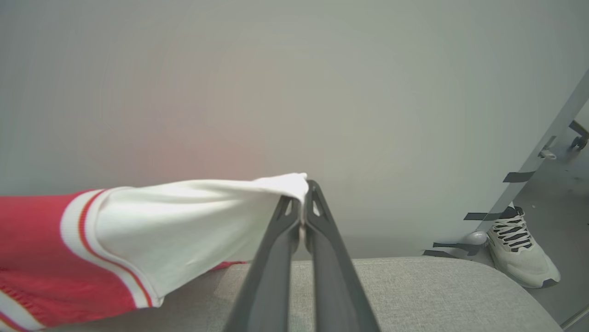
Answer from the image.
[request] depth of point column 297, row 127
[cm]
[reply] 30 cm
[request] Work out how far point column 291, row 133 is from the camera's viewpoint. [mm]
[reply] 301 mm
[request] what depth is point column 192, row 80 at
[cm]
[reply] 26 cm
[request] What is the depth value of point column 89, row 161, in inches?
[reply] 14 in
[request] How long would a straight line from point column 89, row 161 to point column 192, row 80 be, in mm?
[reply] 246 mm
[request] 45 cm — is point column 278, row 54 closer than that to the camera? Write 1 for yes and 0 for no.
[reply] 1
